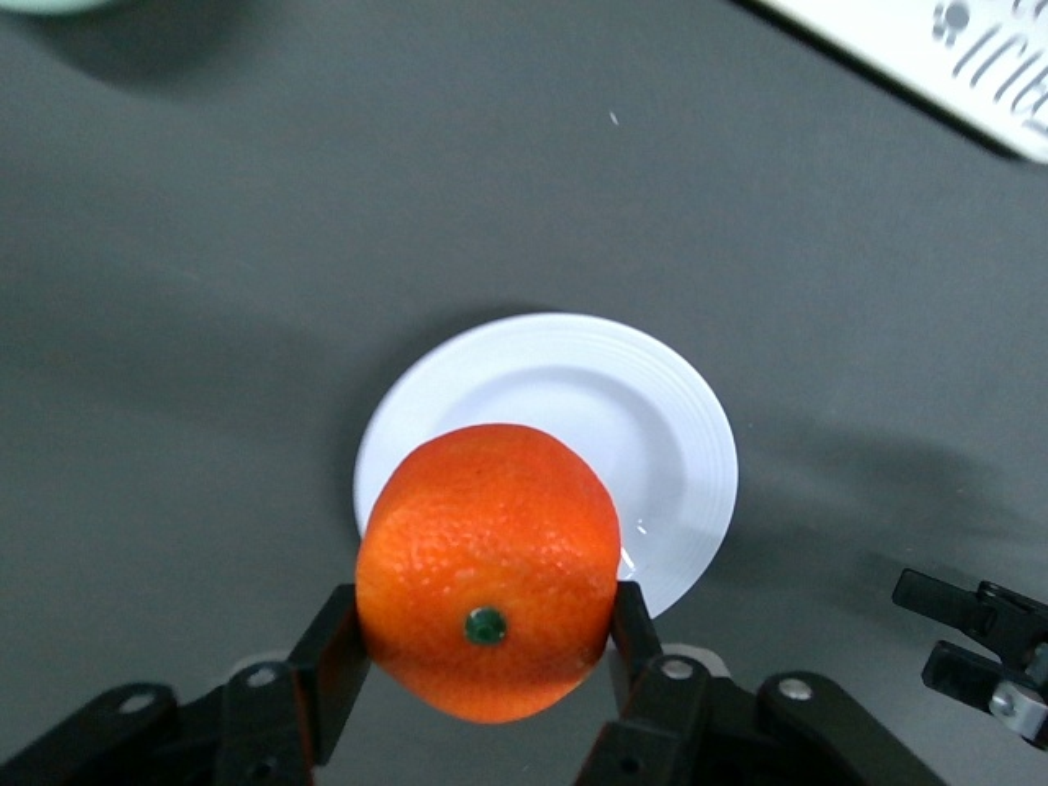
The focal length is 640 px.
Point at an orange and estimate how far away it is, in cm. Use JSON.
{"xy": [488, 557], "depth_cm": 12.9}
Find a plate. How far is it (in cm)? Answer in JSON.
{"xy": [591, 380], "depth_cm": 35.8}
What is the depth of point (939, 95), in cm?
33.4
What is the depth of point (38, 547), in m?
0.386
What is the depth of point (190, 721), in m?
0.108
